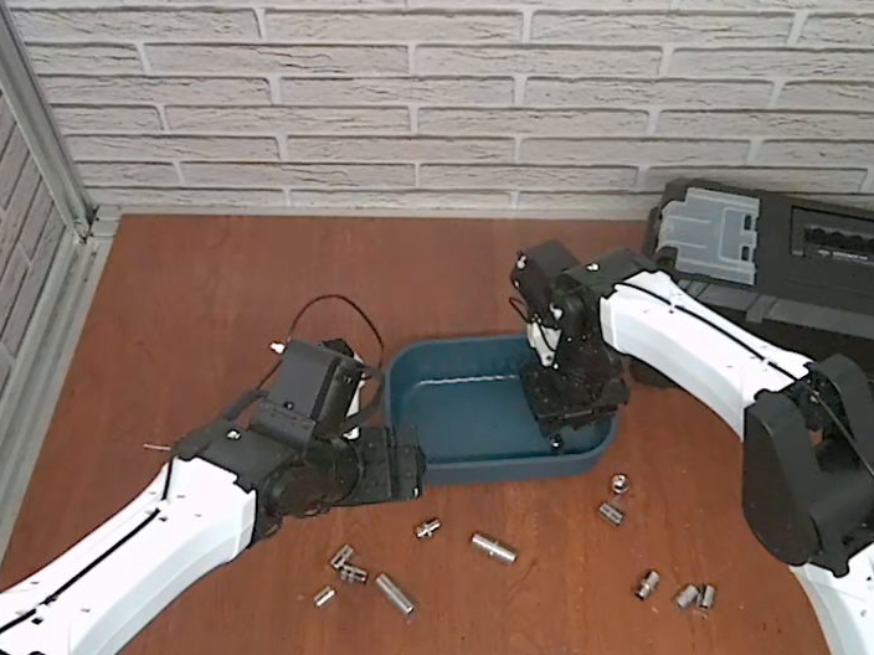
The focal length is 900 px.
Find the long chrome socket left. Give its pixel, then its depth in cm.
(390, 588), 89.2 cm
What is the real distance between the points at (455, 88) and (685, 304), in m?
0.515
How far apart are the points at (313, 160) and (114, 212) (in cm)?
29.9
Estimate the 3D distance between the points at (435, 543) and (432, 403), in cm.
17.5
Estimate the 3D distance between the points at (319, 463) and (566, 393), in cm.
28.6
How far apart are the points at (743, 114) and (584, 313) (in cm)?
51.5
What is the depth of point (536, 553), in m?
0.932
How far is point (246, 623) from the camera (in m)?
0.885
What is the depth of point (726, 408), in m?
0.656
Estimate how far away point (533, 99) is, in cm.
113.0
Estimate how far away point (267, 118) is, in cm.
114.9
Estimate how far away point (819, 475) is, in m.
0.606
